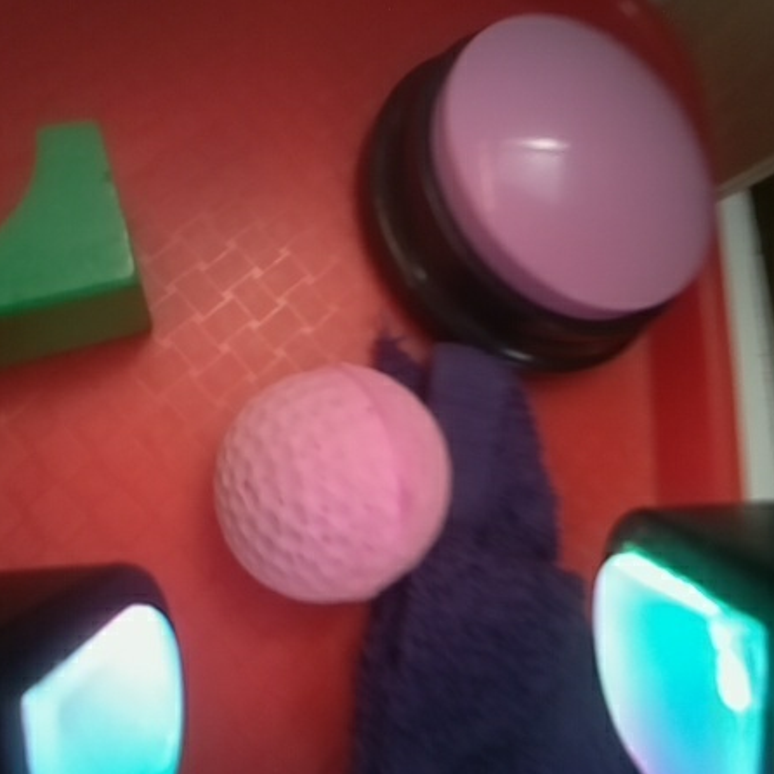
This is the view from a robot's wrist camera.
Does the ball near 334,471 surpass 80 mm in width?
no
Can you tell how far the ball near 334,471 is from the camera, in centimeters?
9.2 cm
